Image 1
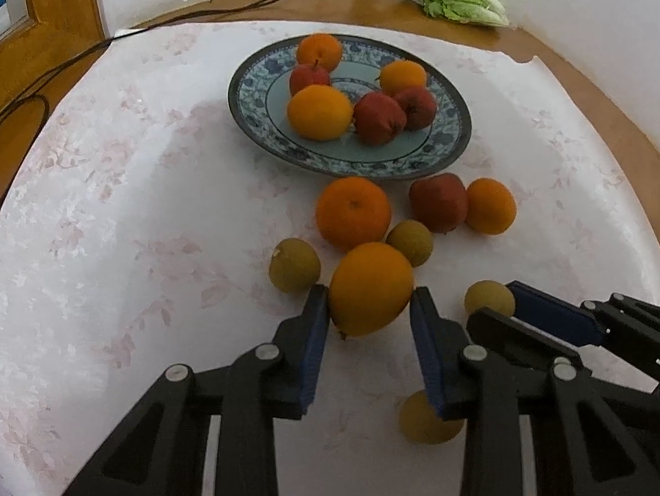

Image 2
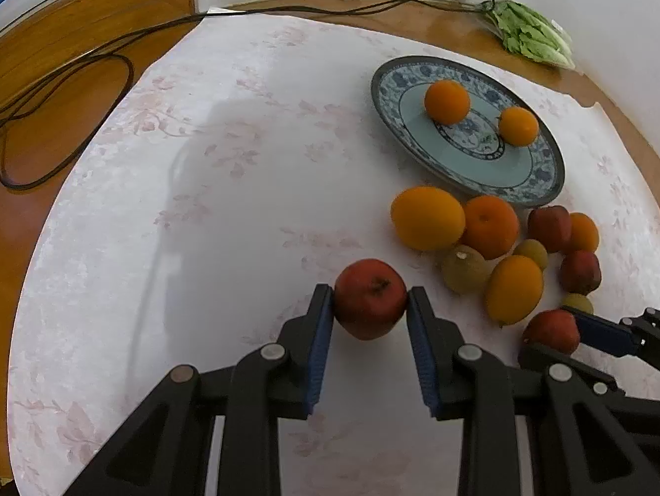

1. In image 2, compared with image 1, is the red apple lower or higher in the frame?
lower
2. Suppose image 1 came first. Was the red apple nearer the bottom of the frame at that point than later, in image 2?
no
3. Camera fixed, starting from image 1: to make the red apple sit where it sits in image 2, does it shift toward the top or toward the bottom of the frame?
toward the bottom
